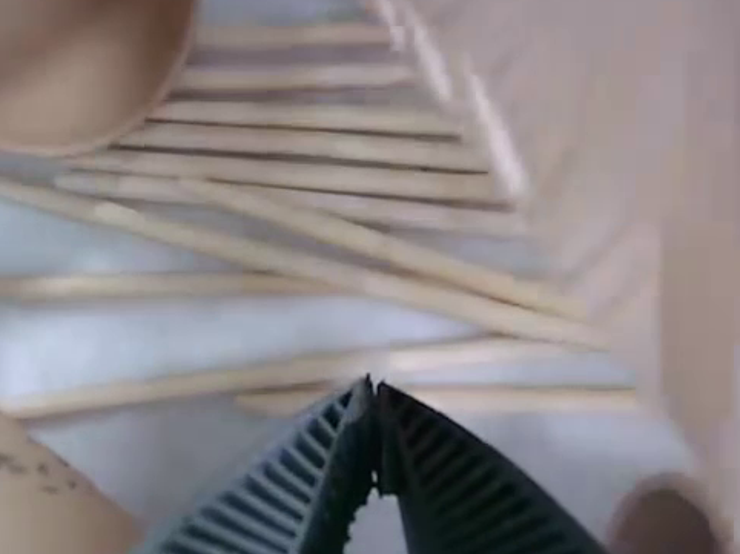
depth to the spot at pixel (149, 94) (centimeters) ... 16.0
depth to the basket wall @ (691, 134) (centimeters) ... 13.1
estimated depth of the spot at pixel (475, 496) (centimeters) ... 9.0
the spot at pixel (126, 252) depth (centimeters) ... 15.8
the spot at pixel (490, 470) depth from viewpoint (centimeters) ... 9.3
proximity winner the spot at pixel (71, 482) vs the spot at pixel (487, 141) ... spot at pixel (71, 482)
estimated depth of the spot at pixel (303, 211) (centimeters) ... 15.1
